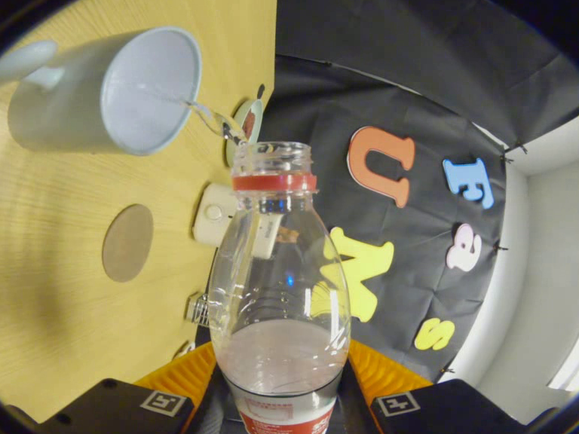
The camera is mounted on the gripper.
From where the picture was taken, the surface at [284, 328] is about 8 cm away.
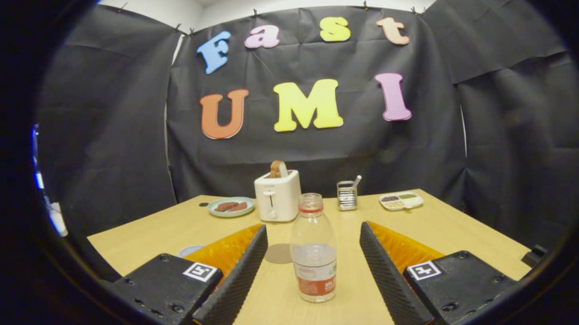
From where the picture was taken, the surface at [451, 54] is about 62 cm away.
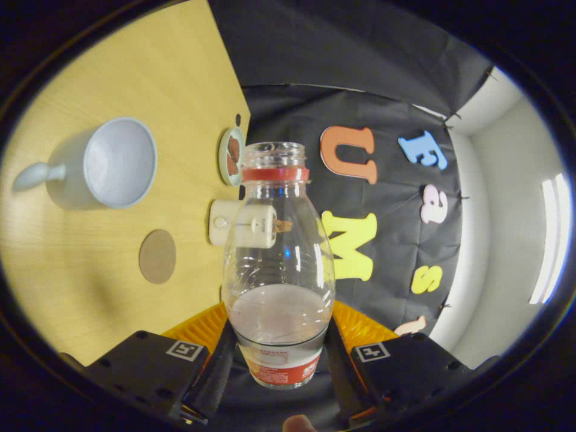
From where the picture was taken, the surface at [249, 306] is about 9 cm away.
